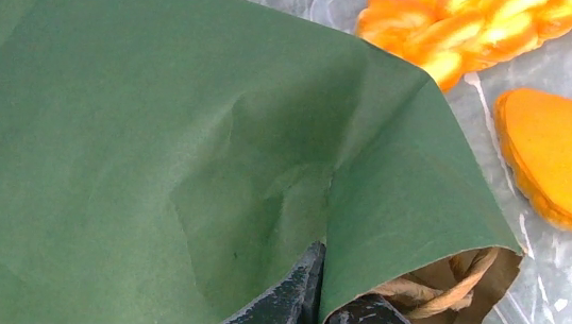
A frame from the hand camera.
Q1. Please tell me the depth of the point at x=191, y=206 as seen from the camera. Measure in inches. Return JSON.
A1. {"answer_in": 9.5}

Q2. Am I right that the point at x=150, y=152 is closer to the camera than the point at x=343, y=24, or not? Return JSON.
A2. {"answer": true}

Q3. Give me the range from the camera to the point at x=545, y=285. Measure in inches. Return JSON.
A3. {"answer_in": 10.6}

